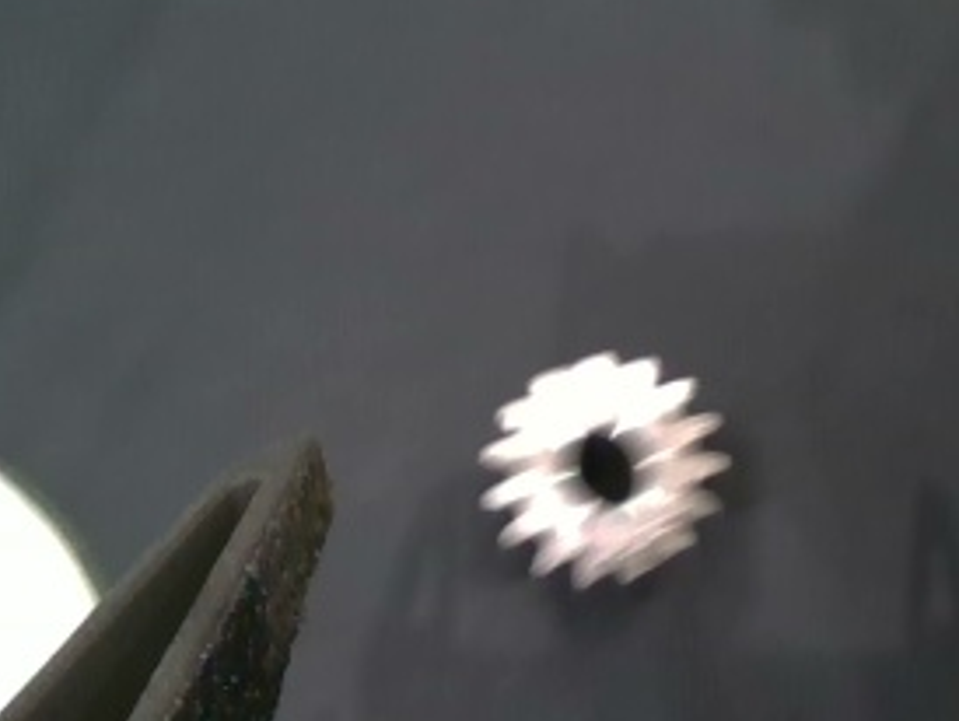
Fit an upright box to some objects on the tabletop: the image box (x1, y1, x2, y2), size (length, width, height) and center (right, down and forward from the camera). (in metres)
- small white gear: [480, 354, 732, 588], [0.047, 0.044, 0.016], [0.025, 0.022, 0.231] m

